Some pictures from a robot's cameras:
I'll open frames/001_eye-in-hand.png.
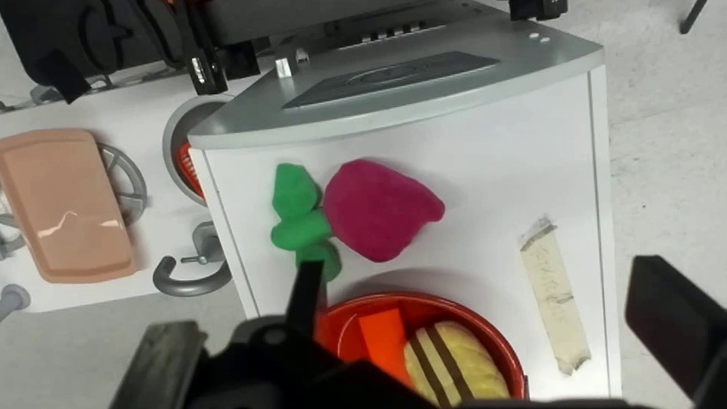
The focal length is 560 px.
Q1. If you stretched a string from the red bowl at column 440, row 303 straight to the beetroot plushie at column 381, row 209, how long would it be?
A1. ~0.076 m

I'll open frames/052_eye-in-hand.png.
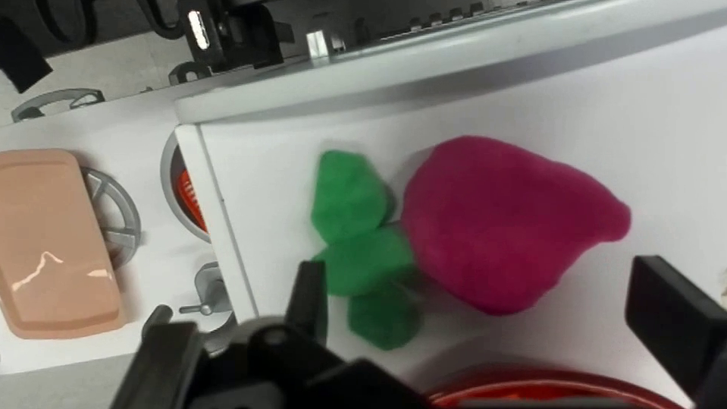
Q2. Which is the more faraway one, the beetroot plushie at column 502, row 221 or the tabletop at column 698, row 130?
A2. Looks like the tabletop.

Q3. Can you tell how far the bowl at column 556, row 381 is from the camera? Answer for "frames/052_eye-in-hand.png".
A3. I'd estimate 0.204 m.

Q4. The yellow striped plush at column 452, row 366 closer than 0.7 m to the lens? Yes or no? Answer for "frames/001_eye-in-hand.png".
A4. Yes.

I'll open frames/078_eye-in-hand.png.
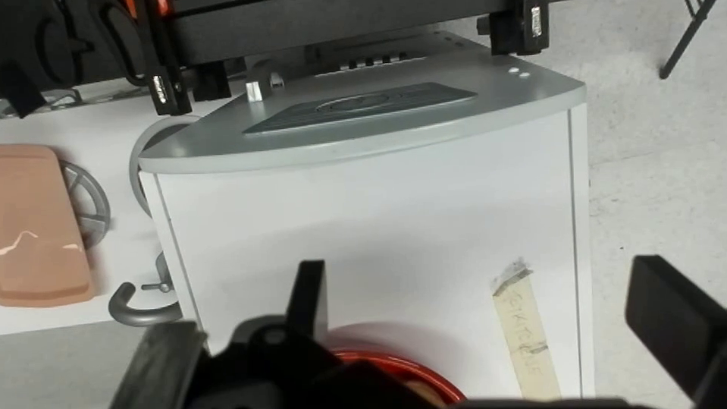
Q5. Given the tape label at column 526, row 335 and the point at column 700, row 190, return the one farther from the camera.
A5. The point at column 700, row 190 lies farther out.

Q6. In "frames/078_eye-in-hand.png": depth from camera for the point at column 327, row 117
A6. 0.324 m.

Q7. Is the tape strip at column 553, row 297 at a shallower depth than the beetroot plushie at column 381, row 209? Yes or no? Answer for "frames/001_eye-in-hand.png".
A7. No.

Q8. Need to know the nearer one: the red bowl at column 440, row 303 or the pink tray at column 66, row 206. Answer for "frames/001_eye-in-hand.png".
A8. The red bowl, it seems.

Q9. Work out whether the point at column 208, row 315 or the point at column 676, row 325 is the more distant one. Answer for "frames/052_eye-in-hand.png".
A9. The point at column 208, row 315 sits farther back.

